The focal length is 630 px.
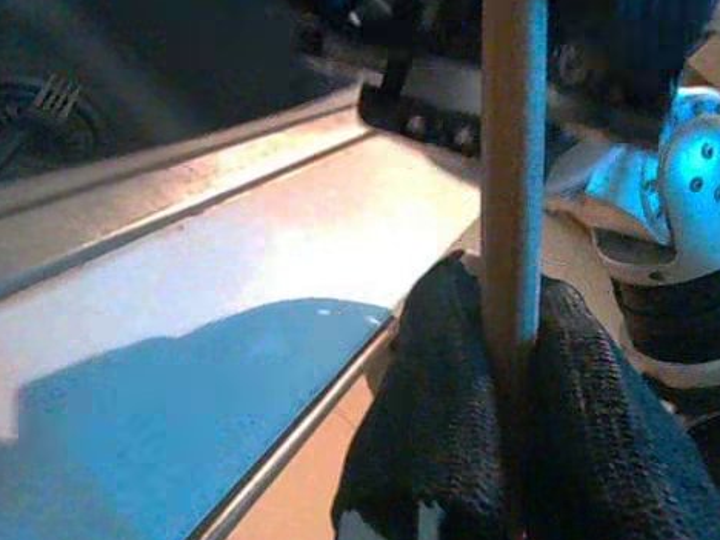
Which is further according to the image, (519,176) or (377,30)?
(377,30)

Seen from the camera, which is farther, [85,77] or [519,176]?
[85,77]

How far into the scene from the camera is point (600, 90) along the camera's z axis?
103 mm

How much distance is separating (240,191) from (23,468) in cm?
11.2

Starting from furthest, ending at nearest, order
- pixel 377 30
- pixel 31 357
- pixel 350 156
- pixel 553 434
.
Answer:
pixel 350 156, pixel 31 357, pixel 377 30, pixel 553 434

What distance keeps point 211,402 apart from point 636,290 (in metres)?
0.163

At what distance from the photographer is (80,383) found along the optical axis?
0.149 metres

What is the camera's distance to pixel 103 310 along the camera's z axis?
0.163 meters

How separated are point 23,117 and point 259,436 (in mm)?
392

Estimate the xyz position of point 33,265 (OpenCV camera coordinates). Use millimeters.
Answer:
(-79, -1, 159)

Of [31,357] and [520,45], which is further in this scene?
[31,357]

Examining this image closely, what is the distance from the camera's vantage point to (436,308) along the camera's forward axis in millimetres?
78

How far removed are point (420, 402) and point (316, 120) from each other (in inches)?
8.82

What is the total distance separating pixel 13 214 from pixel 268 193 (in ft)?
0.276

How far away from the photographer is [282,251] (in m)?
0.215

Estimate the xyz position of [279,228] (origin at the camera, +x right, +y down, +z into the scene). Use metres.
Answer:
(-0.028, -0.015, 0.220)

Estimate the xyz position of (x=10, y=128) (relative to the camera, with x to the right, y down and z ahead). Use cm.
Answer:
(-24.2, -9.9, 45.0)

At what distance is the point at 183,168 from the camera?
0.680ft

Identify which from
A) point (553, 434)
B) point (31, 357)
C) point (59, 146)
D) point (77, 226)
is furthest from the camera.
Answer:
point (59, 146)

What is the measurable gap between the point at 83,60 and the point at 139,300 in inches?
16.14

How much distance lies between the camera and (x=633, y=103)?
4.04 inches

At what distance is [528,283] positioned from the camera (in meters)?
0.075

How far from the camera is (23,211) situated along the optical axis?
0.167 meters
